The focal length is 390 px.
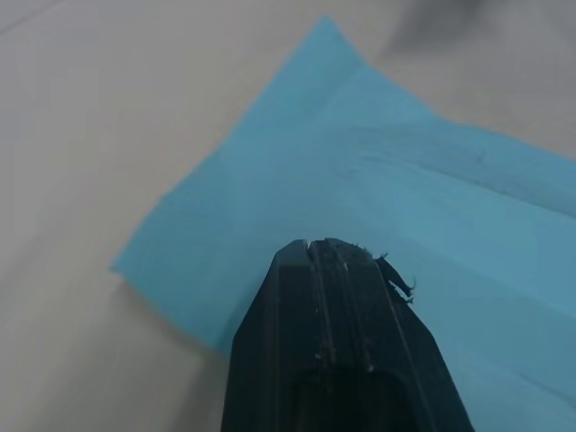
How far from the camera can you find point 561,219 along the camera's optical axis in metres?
0.119

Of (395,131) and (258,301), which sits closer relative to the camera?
(258,301)

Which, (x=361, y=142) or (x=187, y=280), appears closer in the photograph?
(x=187, y=280)

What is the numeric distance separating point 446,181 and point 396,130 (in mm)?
26

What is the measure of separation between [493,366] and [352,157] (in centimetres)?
7.2

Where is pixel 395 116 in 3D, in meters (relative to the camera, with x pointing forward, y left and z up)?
(0.141, -0.039, 0.036)

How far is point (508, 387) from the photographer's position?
3.46 inches

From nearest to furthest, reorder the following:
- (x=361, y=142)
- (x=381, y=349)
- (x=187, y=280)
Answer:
(x=381, y=349) < (x=187, y=280) < (x=361, y=142)

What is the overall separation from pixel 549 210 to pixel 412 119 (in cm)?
5.4

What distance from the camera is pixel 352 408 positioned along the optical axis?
56mm

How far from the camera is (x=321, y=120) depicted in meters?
0.136

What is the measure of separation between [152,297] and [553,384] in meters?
0.097

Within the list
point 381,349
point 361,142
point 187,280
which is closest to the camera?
point 381,349

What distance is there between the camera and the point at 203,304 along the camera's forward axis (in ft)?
0.305

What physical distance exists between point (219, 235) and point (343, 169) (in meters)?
0.047

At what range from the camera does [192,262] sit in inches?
3.89

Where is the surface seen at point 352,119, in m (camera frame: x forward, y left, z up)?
(0.138, -0.023, 0.034)

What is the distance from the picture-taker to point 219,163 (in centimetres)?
12.1

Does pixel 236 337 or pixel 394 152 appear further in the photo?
pixel 394 152

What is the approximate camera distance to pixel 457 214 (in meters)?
0.118

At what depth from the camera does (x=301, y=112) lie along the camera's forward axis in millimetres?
137

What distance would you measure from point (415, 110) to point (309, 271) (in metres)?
0.102

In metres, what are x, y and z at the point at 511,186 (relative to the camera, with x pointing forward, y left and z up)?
(0.125, -0.073, 0.010)
